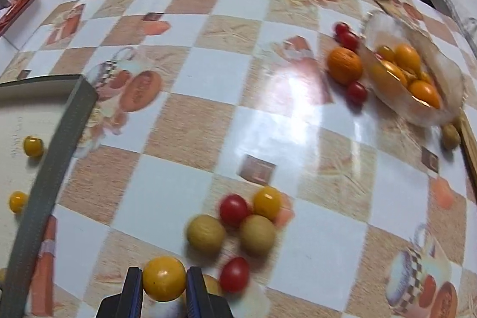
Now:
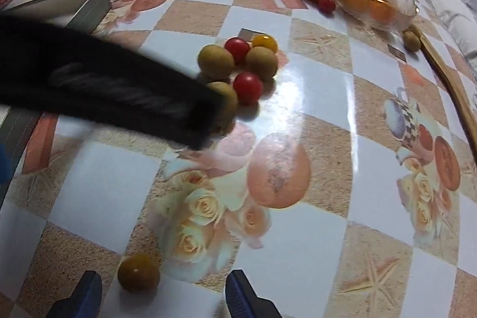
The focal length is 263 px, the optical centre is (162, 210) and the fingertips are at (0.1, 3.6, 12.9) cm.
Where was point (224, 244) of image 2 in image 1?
out of view
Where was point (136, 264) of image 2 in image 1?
out of view
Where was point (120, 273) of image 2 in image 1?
out of view
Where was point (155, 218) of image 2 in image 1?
out of view
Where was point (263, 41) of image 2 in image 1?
[264, 204]
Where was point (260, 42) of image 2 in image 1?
[260, 205]
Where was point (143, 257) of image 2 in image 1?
out of view
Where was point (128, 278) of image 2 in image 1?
out of view
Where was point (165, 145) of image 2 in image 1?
out of view
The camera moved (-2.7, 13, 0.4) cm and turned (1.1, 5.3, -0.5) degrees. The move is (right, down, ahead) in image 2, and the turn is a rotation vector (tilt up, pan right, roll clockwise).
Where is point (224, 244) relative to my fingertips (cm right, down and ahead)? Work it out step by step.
In image 1: out of view, so can't triangulate
Depth ≈ 14.6 cm
Right of the camera = (x - centre x) × depth / focal length = (224 - 162) × 14.6 / 263 = 3.4 cm
Down from the camera = (y - centre y) × depth / focal length = (244 - 210) × 14.6 / 263 = 1.9 cm
From the fingertips = (right, down, depth) - fingertips = (3.4, 1.9, 14.6) - (0.1, 3.6, 12.9) = (3.3, -1.7, 1.7) cm
Would closing now pinch that exact spot? no
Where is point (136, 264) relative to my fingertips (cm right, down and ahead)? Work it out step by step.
In image 1: out of view, so can't triangulate
Depth ≈ 13.6 cm
Right of the camera = (x - centre x) × depth / focal length = (136 - 162) × 13.6 / 263 = -1.3 cm
Down from the camera = (y - centre y) × depth / focal length = (264 - 210) × 13.6 / 263 = 2.8 cm
From the fingertips = (right, down, depth) - fingertips = (-1.3, 2.8, 13.6) - (0.1, 3.6, 12.9) = (-1.4, -0.8, 0.7) cm
Would closing now pinch that exact spot? maybe
